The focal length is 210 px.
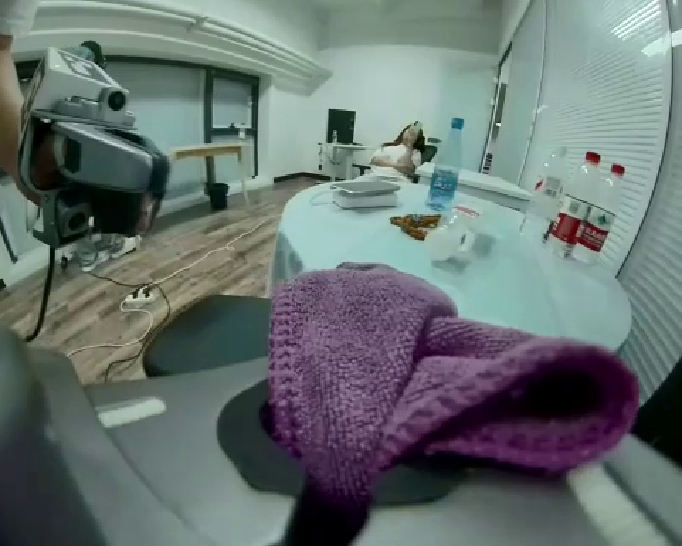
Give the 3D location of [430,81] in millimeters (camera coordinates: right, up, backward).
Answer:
(1333, 2895, -2303)

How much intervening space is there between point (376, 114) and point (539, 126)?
2875mm

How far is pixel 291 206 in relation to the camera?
420 millimetres

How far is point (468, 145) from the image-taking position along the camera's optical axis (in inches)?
101.47

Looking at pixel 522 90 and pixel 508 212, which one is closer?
pixel 508 212

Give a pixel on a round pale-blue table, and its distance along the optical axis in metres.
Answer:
[553, 285], 0.239 metres

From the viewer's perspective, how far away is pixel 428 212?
1.569ft

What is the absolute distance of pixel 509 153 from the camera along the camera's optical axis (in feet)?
4.329

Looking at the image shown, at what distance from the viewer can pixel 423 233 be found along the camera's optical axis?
346mm

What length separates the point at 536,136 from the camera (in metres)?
0.841

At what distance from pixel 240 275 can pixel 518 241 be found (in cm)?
150.4

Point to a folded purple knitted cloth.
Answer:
(410, 379)

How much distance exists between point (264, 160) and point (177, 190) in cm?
160.2

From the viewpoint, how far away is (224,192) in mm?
2339

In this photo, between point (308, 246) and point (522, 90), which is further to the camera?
point (522, 90)

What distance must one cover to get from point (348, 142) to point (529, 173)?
2.505 meters

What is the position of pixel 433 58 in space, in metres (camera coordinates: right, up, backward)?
(1.354, 3.209, -2.081)

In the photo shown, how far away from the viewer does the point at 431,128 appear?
2695mm

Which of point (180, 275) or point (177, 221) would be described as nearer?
point (180, 275)
